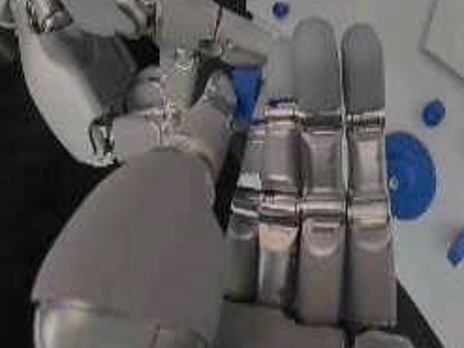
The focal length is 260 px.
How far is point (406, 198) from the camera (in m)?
0.164
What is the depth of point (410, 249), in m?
0.185
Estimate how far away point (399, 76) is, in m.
0.163
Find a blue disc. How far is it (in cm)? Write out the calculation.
Position in the image: (408, 174)
Edge pixels: (409, 135), (415, 219)
Size in pixels = √((415 - 409)² + (219 - 135)²) = 84 px
Actual size ≈ 5.5 cm
Depth = focal length × actual size / size in pixels = 260 × 5.5 / 84 = 17.0 cm
